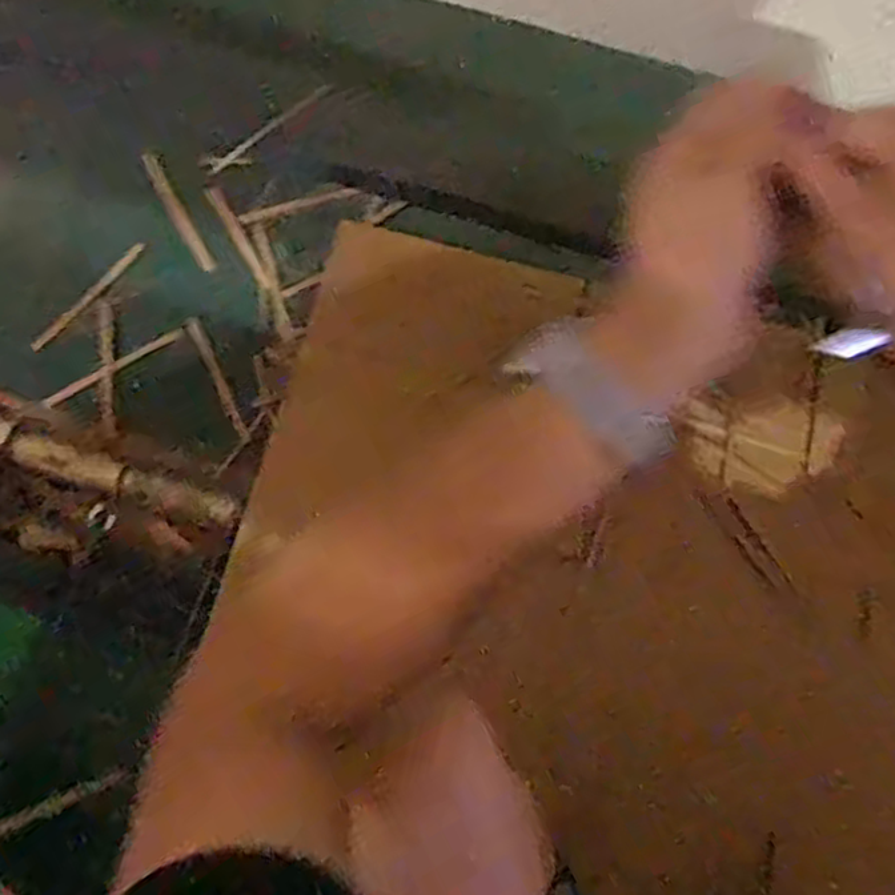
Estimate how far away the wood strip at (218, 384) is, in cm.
86.9
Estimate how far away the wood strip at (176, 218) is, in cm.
88.9
